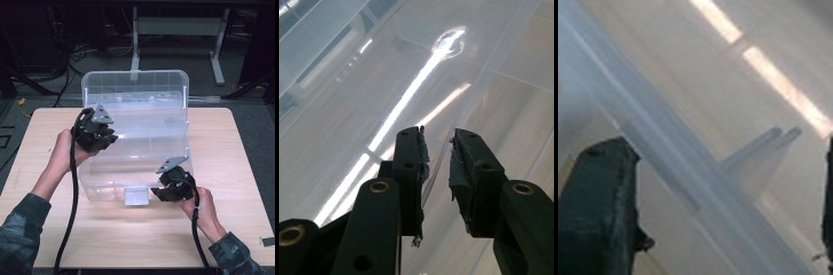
**Question:** Estimate the distance from the camera to pixel (766, 69). No need to be exact.
**Answer:** 8 inches

**Question:** How far is pixel (787, 213) from where the picture was taken? No need to be exact.
**Answer:** 7 inches

**Question:** What margin of depth does pixel (643, 38) have over pixel (616, 239)? No need to be exact.
**Answer:** 5 inches

**Question:** Depth to pixel (800, 38), please. No need to be exact.
**Answer:** 8 inches

**Question:** Now find how far pixel (800, 38) is from pixel (643, 38). No need to be exact.
**Answer:** 2 inches

**Question:** What's the depth of pixel (695, 14) in this frame? No need to be exact.
**Answer:** 8 inches

